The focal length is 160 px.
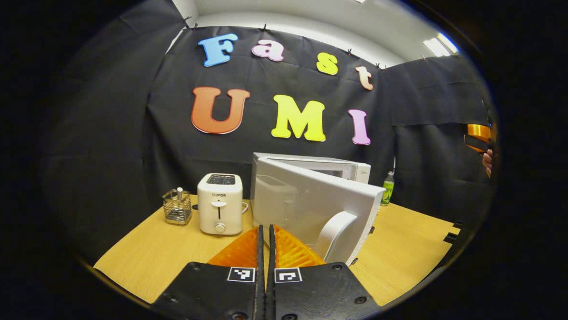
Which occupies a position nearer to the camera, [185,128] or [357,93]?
[185,128]

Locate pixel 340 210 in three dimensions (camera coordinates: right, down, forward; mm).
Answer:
(65, 64, 157)

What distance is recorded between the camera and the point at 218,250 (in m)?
0.284

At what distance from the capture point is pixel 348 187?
0.515 ft

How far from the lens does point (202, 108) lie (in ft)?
2.317

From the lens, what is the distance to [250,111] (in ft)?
2.647

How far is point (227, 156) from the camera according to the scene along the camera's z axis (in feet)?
2.533

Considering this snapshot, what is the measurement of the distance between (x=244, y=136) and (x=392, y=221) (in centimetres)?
86.3

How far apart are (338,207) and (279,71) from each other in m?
0.995

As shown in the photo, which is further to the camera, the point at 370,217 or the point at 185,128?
the point at 185,128

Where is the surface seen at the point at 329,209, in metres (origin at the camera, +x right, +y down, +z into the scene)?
(0.056, 0.066, 0.172)

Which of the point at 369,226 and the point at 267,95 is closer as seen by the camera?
the point at 369,226

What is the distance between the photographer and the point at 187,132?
26.88 inches

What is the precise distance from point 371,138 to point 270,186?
3.509ft

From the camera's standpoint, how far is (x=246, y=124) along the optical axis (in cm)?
80.4

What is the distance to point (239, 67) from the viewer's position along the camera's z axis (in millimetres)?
766

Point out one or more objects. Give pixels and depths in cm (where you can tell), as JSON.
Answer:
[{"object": "wire basket", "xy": [177, 206]}, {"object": "green bottle", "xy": [388, 188], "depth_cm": 67.8}, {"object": "white toaster", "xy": [219, 204], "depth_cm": 34.0}, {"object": "curved handle", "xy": [334, 233], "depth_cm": 12.9}]

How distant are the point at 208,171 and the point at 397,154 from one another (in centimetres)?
144.3
